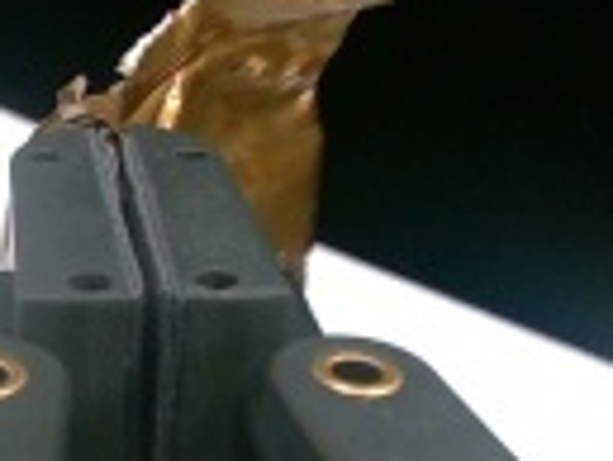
- point (x=249, y=406) or point (x=401, y=316) farther away: Point (x=401, y=316).
- point (x=520, y=434) to point (x=87, y=216) straight line: 31 cm.
- point (x=87, y=216) distance from viewpoint: 10 cm.
- which farther point (x=544, y=453) vs point (x=30, y=287): Point (x=544, y=453).
- sensor-to-point (x=520, y=434) distance: 38 cm.
